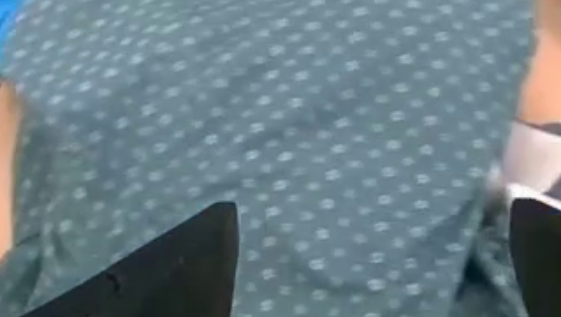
From this vantage point, how far off is the shirt near x=292, y=71, in millimetres?
=> About 204 millimeters
From this vantage point, how far off is the surface at x=315, y=60, in millimetres?
=> About 204 millimeters
From this vantage point, how far off is the surface at x=95, y=43, in millimetres?
=> About 220 millimeters
From this vantage point, how far off is the surface at x=319, y=118, in millimetres?
=> About 198 millimeters
From this vantage point, how far off is the surface at x=456, y=168, in millimetres?
=> About 188 millimeters
From this vantage point, how far off is the surface at x=88, y=187, in millimetres?
=> About 209 millimeters
Would you say the surface at x=335, y=235 lies more than 100 millimeters from where the camera is? Answer yes or no.
=> Yes
